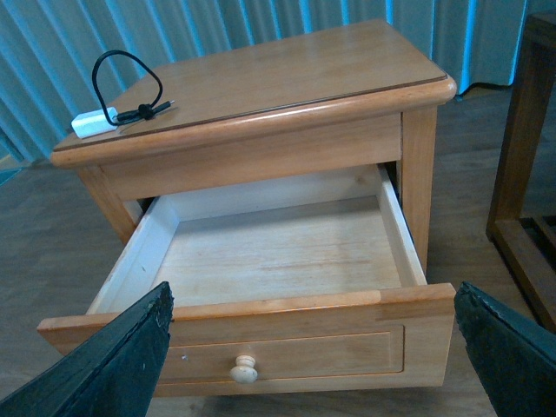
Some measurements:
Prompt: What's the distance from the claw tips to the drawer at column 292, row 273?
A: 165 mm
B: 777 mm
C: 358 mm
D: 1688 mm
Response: C

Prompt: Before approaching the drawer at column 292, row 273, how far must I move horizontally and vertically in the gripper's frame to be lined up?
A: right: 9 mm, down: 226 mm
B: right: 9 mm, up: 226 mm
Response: A

